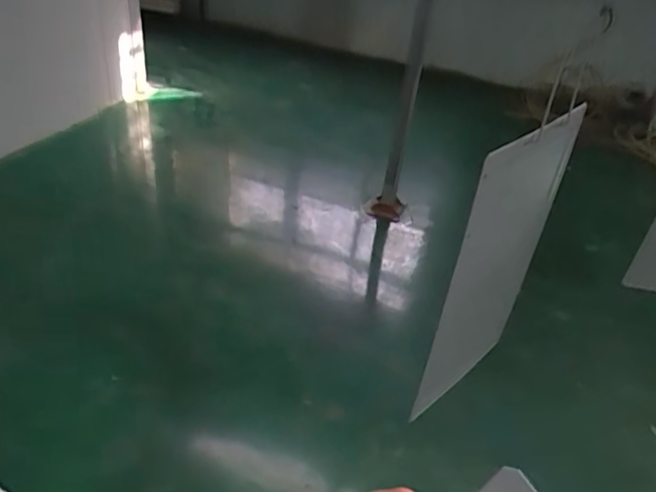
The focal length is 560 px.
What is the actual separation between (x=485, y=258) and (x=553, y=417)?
1.689m

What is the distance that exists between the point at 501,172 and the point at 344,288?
5.079ft

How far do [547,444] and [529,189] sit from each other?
1.760m

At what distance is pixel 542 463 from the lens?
2264mm

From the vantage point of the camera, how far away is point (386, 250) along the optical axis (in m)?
2.635

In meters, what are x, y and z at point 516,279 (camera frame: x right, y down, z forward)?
(0.337, 0.060, 1.010)

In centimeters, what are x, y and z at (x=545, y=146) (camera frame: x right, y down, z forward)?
(32.2, -14.8, 83.4)

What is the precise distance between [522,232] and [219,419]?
145.2 cm

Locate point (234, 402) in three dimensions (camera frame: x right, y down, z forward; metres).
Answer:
(-0.330, 0.552, 1.994)

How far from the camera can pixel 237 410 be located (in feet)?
6.570

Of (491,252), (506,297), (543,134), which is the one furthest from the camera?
(506,297)

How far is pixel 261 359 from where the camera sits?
1.988 m

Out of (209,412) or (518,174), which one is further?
(209,412)

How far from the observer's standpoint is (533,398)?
7.444 feet

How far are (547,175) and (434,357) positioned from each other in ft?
1.139

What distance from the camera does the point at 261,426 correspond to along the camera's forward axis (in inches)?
79.22

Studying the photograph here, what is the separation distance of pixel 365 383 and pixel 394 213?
0.919 metres

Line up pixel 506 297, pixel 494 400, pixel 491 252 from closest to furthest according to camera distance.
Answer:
1. pixel 491 252
2. pixel 506 297
3. pixel 494 400

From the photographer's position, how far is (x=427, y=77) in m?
2.298

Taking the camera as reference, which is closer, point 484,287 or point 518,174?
point 518,174

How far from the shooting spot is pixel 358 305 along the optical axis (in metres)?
2.165

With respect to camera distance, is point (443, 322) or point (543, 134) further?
point (443, 322)

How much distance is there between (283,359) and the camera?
1.996 meters
